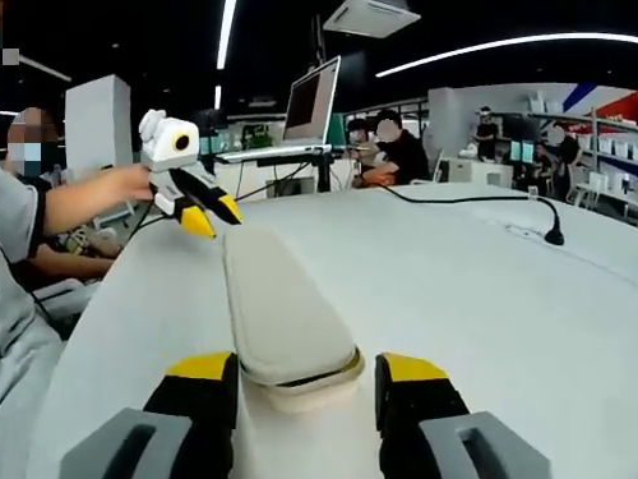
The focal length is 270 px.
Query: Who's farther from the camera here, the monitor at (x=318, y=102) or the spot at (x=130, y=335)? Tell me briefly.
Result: The monitor at (x=318, y=102) is further away.
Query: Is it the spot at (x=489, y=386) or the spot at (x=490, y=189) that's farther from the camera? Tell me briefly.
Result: The spot at (x=490, y=189) is deeper.
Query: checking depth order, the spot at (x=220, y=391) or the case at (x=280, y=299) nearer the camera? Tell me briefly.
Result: The spot at (x=220, y=391) is nearer.
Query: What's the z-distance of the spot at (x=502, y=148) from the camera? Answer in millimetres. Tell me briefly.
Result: About 3300 millimetres from the camera.
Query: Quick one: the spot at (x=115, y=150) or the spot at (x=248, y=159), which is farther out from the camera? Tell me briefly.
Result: The spot at (x=115, y=150), I'd say.
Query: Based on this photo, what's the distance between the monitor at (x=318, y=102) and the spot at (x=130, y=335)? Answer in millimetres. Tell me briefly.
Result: About 685 millimetres, straight-line.
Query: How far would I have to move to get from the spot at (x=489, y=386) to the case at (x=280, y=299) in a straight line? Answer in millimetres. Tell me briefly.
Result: Roughly 137 millimetres in a straight line.
